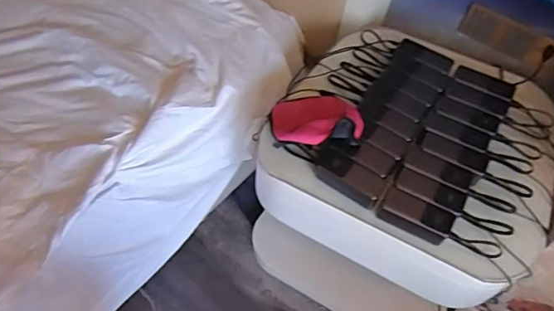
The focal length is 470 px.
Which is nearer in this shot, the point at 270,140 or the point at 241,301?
the point at 270,140

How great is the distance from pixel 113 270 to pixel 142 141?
1.093 feet

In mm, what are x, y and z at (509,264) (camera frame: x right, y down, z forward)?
(412, 196, 872)

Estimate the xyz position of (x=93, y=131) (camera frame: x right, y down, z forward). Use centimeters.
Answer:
(-40.4, -5.3, 100.3)

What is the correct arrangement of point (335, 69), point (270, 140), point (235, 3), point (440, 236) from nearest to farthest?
1. point (440, 236)
2. point (270, 140)
3. point (335, 69)
4. point (235, 3)

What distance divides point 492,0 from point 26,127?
3.595 feet

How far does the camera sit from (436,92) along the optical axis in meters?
1.048

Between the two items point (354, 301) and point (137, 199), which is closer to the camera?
point (137, 199)

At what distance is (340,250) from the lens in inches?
40.80

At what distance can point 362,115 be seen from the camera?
3.275 ft

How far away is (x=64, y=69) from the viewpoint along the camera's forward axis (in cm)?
110.9

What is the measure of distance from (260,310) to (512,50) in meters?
0.894

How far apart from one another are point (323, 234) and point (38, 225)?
58.8cm

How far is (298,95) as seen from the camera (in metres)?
1.045

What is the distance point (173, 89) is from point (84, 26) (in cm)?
32.3

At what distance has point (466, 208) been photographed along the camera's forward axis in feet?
2.951

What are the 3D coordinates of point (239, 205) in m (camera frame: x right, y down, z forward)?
(-0.119, 0.156, 1.459)

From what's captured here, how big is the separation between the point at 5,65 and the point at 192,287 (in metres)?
0.775

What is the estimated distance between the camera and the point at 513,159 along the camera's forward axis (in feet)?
3.217

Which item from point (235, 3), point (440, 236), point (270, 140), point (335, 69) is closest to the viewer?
point (440, 236)

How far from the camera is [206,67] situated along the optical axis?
1.126m

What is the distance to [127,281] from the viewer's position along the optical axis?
1.132 m

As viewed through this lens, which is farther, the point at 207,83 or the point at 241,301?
the point at 241,301
